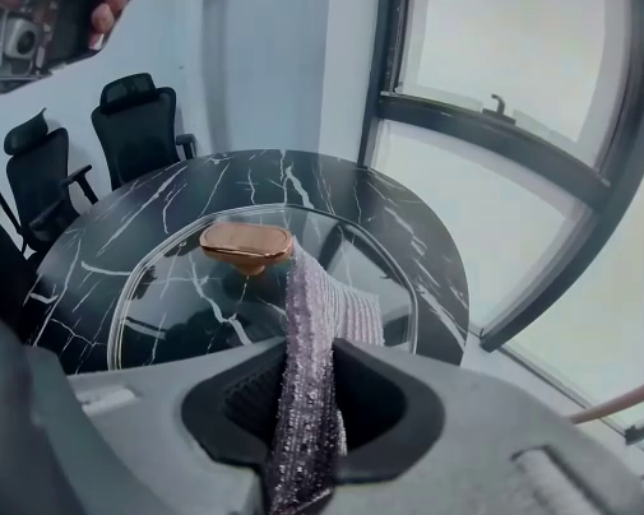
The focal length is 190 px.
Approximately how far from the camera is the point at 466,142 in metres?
0.491

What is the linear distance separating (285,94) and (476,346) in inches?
52.41

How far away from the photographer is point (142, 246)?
212mm

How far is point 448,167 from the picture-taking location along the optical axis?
0.606 metres

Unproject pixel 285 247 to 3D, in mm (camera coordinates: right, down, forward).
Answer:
(-27, -7, 139)

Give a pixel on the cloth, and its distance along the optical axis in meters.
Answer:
[314,324], 0.102 meters

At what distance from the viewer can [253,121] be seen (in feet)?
2.355

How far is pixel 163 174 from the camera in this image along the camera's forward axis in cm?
41.3

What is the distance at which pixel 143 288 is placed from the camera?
0.550 feet

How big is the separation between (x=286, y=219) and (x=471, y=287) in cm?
92.1

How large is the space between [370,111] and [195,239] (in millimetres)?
740

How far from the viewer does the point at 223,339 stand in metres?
0.147

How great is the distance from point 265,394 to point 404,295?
0.163 meters

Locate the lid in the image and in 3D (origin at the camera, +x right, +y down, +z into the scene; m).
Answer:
(162,286), at (-0.173, 0.034, 0.174)

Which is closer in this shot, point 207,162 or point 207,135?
point 207,162

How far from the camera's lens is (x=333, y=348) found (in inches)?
3.88

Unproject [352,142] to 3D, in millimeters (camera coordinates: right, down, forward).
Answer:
(122, -452, 672)

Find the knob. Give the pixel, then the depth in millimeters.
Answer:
[246,245], 131 millimeters

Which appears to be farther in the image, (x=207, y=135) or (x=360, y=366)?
(x=207, y=135)

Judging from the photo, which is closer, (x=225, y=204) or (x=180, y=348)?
(x=180, y=348)
